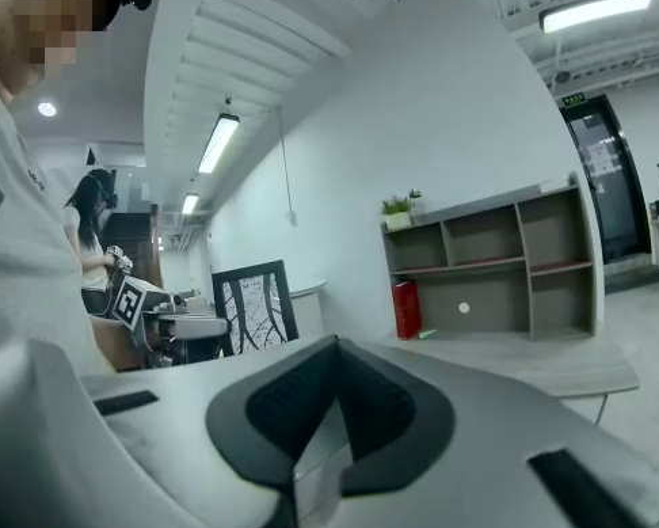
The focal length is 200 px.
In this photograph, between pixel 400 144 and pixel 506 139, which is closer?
pixel 506 139

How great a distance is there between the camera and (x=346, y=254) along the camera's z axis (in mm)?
1371

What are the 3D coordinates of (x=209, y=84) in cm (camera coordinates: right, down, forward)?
(-111.9, -153.6, 125.7)

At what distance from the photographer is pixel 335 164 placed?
1.326 metres

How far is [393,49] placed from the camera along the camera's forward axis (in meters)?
0.815

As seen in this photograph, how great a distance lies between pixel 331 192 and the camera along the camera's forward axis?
4.571 feet

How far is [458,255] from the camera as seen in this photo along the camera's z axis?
85.3cm

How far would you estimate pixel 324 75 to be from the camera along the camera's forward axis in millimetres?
1253

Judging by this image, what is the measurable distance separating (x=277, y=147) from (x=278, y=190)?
1.516 ft

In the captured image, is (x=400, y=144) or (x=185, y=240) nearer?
(x=400, y=144)

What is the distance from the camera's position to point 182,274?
3782 mm

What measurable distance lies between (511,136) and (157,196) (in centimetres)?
432.5

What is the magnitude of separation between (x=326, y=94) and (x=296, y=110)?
40.3 cm

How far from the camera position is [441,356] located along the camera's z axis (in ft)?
2.405

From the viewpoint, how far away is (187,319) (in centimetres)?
24.7

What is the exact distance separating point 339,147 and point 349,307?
3.701 feet

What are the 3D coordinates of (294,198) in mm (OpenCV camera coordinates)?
(-309, -563, 1710)

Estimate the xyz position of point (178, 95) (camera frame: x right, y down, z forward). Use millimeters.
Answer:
(-1448, -1472, 1255)

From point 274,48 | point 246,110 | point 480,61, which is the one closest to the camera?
point 480,61

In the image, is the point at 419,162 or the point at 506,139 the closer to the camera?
the point at 506,139

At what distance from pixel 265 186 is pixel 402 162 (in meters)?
1.567

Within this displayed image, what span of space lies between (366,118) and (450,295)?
3.779 ft

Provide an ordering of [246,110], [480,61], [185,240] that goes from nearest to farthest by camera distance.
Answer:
[480,61]
[246,110]
[185,240]
